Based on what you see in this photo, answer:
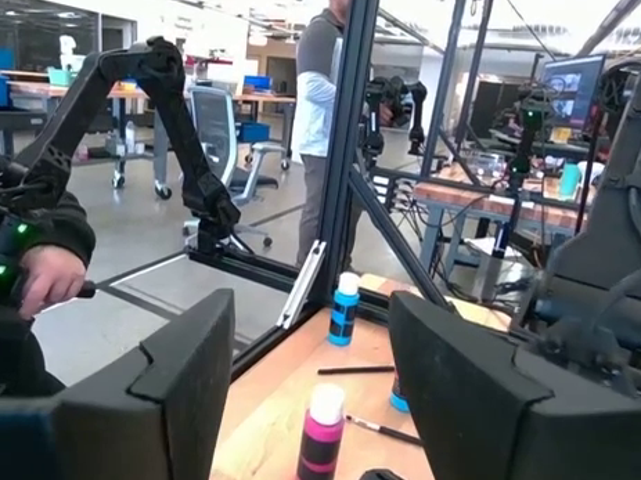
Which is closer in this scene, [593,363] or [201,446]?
[201,446]

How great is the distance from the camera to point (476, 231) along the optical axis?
346.3cm

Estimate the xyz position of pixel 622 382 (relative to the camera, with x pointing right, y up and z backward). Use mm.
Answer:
(181, -86, -291)

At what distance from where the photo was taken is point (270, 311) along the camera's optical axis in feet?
8.030

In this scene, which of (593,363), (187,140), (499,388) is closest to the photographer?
(499,388)

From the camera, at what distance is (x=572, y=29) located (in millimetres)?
4411

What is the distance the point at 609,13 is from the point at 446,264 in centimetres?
318.9

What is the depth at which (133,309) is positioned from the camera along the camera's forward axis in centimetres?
227.1

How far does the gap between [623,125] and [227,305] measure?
0.378 metres

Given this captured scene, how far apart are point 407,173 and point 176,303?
1373mm

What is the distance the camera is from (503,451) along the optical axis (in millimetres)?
67

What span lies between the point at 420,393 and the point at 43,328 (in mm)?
2333

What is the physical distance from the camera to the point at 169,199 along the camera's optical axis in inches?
169.04

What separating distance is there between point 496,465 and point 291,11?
18.634ft

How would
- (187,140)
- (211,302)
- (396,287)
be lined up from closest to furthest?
(211,302), (187,140), (396,287)

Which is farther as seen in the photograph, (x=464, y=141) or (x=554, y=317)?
(x=464, y=141)

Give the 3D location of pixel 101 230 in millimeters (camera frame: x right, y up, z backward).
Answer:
(-1680, 74, -3290)

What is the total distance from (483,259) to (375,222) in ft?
8.884

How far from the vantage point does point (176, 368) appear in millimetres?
66

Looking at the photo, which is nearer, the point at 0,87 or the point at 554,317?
the point at 554,317

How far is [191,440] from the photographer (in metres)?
0.071

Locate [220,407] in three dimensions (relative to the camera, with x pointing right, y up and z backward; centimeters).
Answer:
(-2.1, -3.5, -9.2)

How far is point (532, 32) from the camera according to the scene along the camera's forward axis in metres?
4.308
